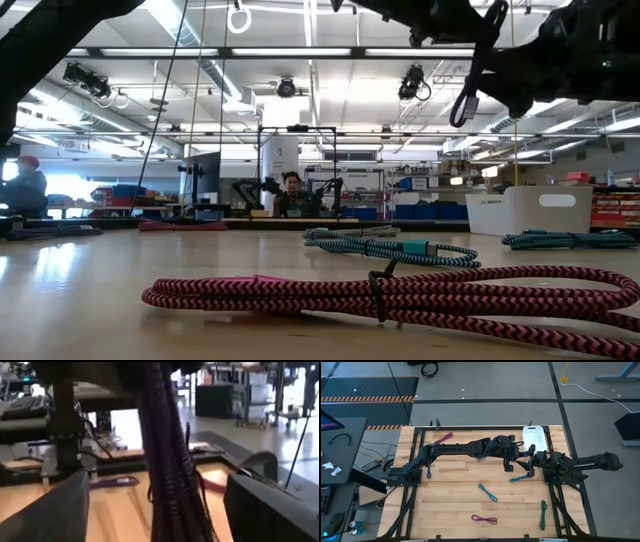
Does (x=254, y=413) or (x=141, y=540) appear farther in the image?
(x=254, y=413)

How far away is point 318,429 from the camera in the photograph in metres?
4.829

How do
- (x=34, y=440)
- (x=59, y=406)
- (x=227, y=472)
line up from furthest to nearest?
(x=34, y=440), (x=227, y=472), (x=59, y=406)

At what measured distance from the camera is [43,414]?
1185 mm

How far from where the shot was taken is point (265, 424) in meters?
4.940

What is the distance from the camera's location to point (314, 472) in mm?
3332

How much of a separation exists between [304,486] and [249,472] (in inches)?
102.43

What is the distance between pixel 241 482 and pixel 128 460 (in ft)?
2.321

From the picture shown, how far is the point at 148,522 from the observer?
535 millimetres

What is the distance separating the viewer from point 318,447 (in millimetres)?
4027

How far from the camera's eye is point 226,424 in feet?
16.430

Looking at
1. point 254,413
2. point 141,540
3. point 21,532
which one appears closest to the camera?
point 21,532

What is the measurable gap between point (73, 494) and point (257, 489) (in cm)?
5.1

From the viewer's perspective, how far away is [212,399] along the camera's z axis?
5183 mm

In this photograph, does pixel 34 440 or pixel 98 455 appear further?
pixel 34 440

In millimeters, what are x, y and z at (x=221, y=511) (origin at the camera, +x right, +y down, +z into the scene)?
(104, 99, 567)

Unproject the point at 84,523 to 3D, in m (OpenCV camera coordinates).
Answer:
(-0.023, 0.021, 0.097)

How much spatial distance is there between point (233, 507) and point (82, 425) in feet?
2.037

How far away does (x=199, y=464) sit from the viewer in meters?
0.800

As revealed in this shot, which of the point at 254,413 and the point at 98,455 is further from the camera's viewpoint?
the point at 254,413

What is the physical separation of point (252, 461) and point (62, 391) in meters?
0.430

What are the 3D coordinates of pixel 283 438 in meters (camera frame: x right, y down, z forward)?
(1.552, -0.178, 4.222)

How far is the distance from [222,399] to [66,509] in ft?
17.132
